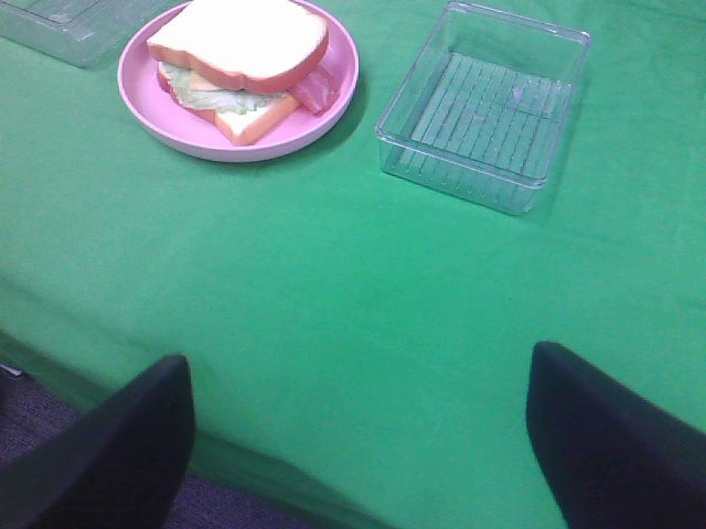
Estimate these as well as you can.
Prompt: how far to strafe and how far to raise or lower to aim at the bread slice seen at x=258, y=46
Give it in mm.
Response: left 70 millimetres, then up 62 millimetres

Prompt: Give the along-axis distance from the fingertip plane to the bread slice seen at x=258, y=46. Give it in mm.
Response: 386 millimetres

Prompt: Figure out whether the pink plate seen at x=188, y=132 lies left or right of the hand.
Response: left

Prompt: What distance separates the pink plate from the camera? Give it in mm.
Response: 459 millimetres

